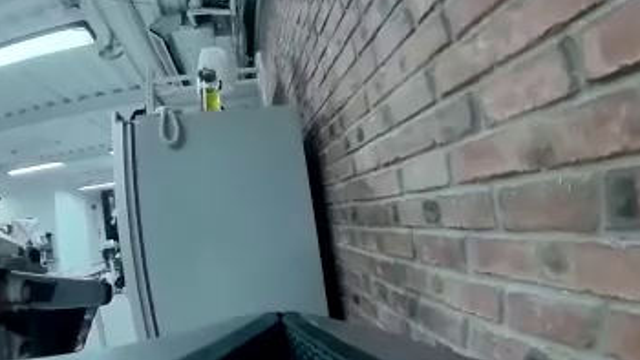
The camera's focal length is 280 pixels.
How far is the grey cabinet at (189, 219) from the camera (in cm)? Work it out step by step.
Physical size ≈ 55.4 cm
Endpoints: (117, 229), (311, 203)
Apparent size = sqrt((311 - 117)^2 + (229 - 203)^2) = 196 px
Distance = focal length * physical size / apparent size = 280 * 55.4 / 196 = 79.1 cm
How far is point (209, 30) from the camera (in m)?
1.89
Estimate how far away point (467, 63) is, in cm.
27.9
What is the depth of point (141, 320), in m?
0.66
